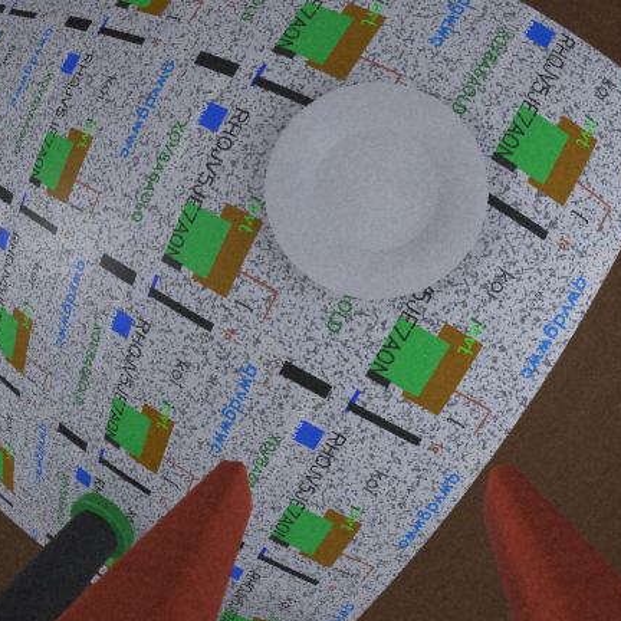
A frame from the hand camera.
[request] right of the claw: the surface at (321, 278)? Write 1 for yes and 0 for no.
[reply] 0
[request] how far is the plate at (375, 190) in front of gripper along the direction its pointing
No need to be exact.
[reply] 0.26 metres.
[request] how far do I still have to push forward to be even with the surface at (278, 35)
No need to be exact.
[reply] 0.28 metres.
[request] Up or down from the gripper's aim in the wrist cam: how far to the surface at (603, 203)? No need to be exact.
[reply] Up: 0.08 metres.
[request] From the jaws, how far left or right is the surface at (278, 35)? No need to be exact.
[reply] Left: 0.08 metres.
